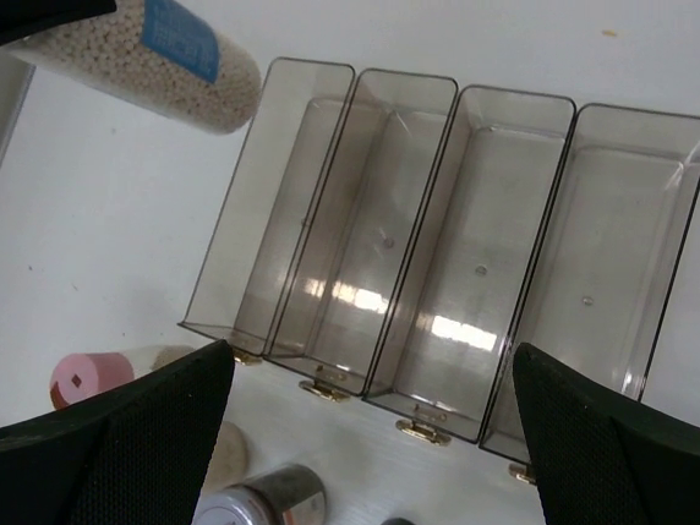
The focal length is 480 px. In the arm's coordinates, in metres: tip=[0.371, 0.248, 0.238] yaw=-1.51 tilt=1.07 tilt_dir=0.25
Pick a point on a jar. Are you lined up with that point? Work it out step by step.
Jar: at (252, 523)
Spot straight below the gripper: (482, 364)
Gap right in the image ≈ -0.128 m
Gap up in the image ≈ -0.098 m
Image right, in the arm's axes = (cos(yaw), sin(yaw)) = (cos(-1.51), sin(-1.51)) = (0.061, -0.998)
Image up, in the arm's axes = (-sin(yaw), cos(yaw)) = (0.998, 0.061)
Move = gap right * image right + gap up * image up = -0.128 * (0.061, -0.998) + (-0.098) * (0.998, 0.061) = (-0.106, 0.122) m
Target = tip + move = (0.371, 0.248) + (-0.106, 0.122) = (0.265, 0.370) m
Length of the move = sqrt((-0.106)^2 + 0.122^2) = 0.162 m
Lined up (within 0.02 m)? 0.162 >= 0.02, so no
